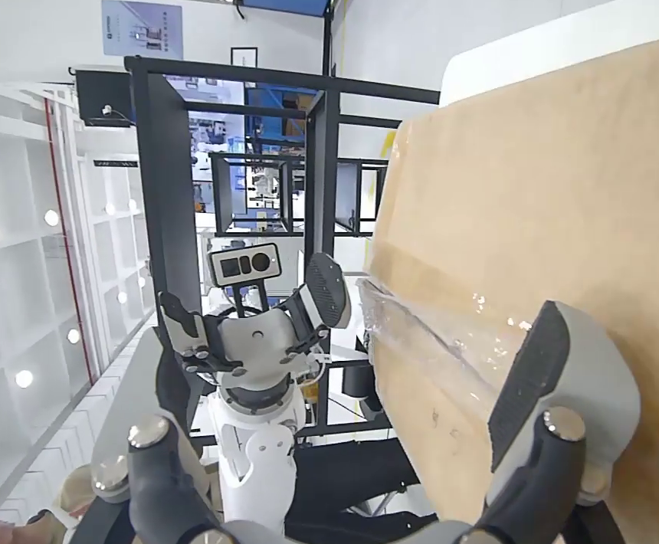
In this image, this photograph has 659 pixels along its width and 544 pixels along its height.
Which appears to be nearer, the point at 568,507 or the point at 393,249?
the point at 568,507

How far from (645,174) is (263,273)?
0.32m

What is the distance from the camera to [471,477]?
0.15 m

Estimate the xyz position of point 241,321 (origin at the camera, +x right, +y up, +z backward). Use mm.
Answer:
(-69, -41, -300)

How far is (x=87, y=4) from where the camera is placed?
3011mm

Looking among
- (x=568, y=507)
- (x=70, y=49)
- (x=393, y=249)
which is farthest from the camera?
(x=70, y=49)

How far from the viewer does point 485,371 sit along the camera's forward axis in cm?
14.4

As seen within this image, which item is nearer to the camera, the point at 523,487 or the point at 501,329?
the point at 523,487

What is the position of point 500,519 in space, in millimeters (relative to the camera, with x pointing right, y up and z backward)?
(29, -42, -57)

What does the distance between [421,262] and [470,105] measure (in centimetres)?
8.2

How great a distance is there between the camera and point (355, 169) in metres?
1.61

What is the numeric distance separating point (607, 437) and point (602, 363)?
0.01 m

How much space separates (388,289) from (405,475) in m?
0.93

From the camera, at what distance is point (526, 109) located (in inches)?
5.08

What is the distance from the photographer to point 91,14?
3034mm

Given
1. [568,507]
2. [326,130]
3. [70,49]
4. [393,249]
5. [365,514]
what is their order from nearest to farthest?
[568,507] < [393,249] < [326,130] < [365,514] < [70,49]

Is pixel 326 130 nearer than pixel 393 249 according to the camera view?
No

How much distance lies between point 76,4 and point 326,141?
353.6 centimetres

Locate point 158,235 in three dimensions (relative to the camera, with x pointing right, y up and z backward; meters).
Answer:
(-0.315, 0.063, -0.717)

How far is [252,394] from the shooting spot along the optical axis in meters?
0.32

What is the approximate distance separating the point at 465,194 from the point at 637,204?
7.7 centimetres

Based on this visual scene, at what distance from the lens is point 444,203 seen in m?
0.18

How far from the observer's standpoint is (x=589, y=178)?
104 mm
